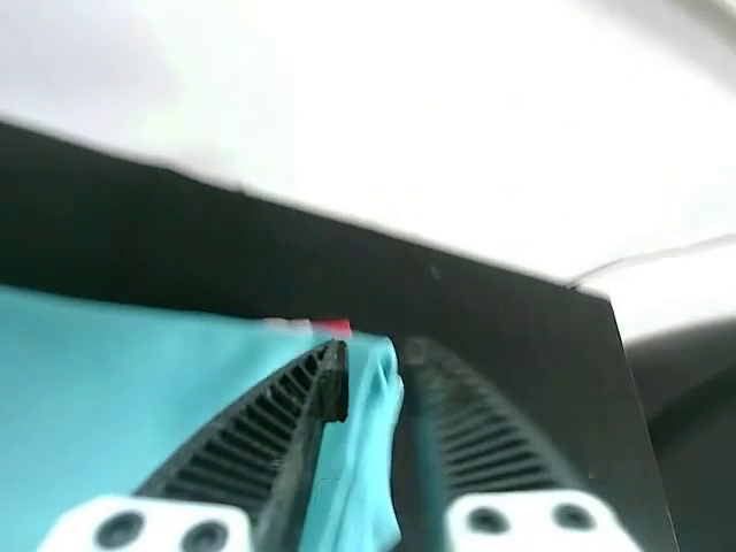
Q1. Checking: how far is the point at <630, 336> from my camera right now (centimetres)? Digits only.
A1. 63.3

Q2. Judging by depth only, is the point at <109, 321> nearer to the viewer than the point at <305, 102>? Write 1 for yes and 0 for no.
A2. 1

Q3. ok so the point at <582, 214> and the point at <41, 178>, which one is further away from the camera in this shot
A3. point at <582, 214>

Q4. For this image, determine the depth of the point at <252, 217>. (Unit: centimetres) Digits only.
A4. 35.6

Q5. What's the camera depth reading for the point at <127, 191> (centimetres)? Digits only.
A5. 32.0

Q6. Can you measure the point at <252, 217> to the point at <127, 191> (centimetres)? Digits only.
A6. 7.7

